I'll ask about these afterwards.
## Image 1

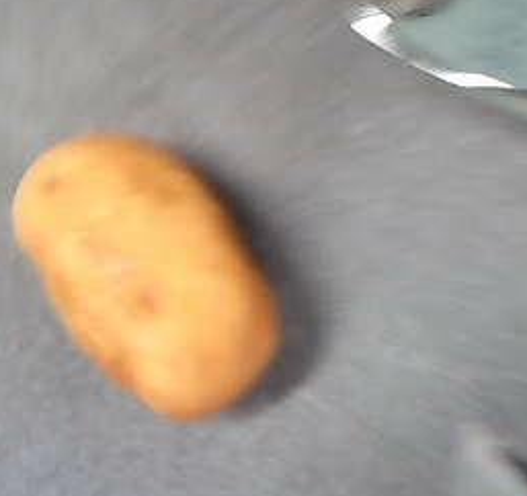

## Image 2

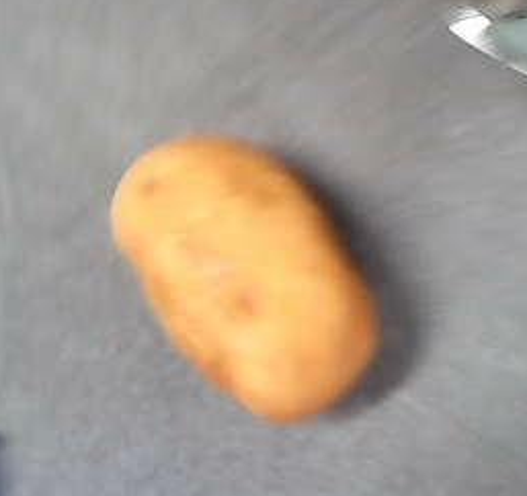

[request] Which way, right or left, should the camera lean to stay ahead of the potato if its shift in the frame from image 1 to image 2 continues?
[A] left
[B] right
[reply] [B] right
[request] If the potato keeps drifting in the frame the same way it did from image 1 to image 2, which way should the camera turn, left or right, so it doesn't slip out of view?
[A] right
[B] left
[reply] [A] right
